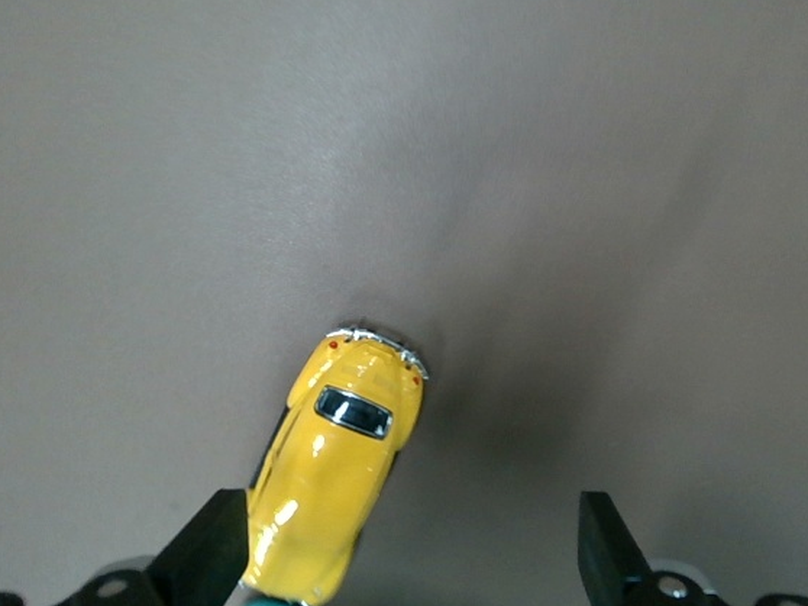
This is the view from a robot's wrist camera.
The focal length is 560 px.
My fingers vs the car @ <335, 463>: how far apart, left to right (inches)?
left: 1.1 inches
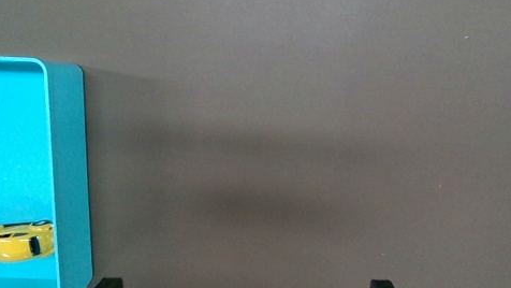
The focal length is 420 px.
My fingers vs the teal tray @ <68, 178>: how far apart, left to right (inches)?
left: 9.2 inches
